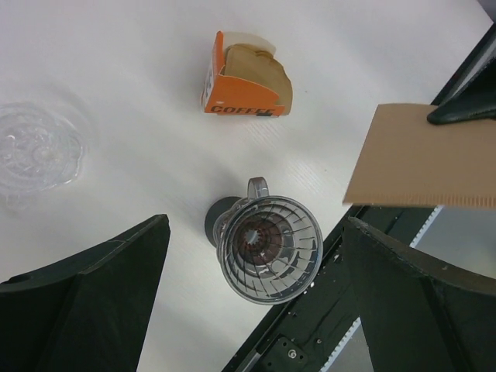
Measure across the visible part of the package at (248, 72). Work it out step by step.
True size ≈ 11.9 cm
Edges: (246, 114), (251, 35)
Size in the image = sqrt((251 - 246)^2 + (114 - 35)^2) = 79 px
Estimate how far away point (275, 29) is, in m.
0.512
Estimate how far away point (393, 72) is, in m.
0.572
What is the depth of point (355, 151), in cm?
55.2
